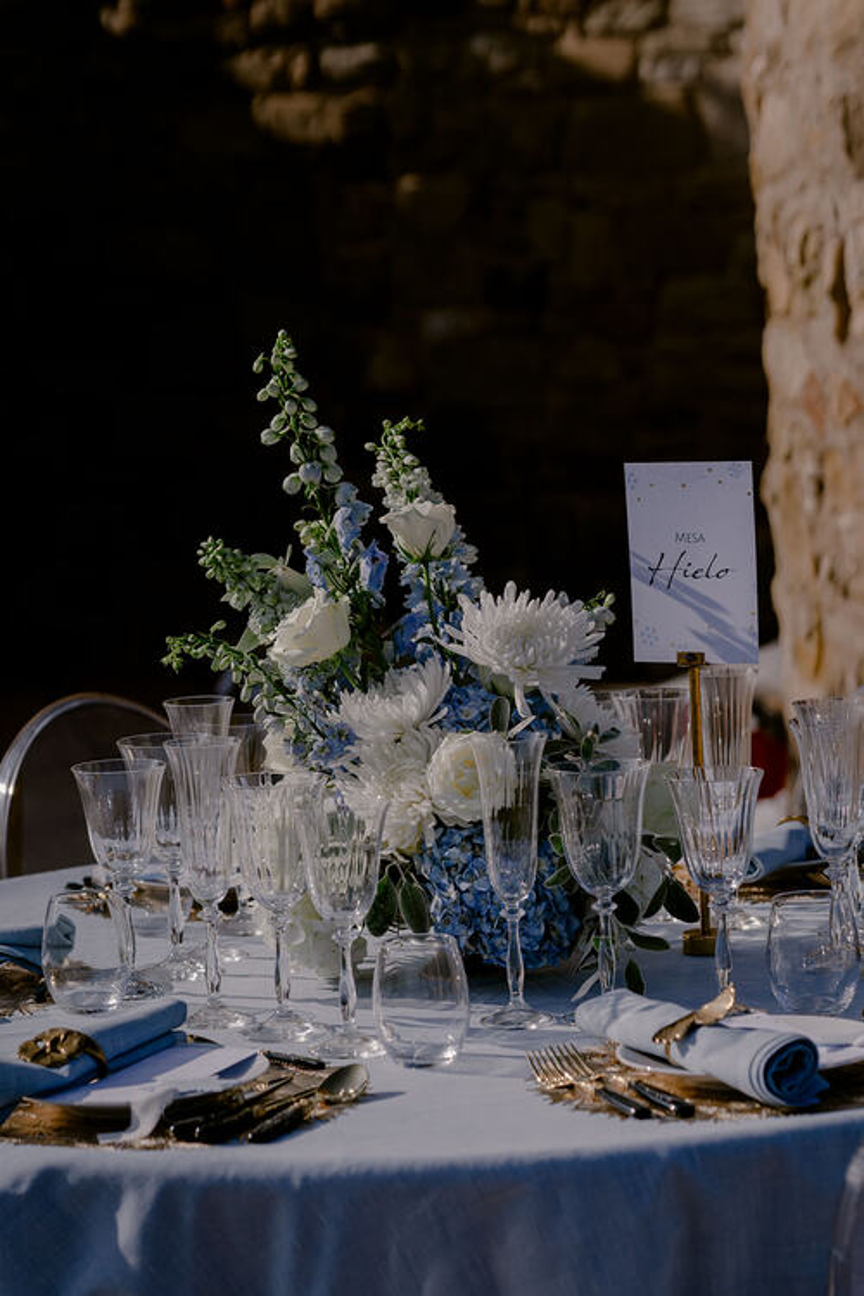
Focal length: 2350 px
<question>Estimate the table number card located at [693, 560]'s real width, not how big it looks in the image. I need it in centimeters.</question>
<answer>9.6 cm</answer>
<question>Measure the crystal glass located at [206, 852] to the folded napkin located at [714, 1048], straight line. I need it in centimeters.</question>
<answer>41.5 cm</answer>
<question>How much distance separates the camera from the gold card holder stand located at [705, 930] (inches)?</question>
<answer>70.2 in</answer>
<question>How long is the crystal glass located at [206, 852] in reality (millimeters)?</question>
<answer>206 mm</answer>
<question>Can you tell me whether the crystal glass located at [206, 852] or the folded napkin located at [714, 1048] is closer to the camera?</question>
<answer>the folded napkin</answer>
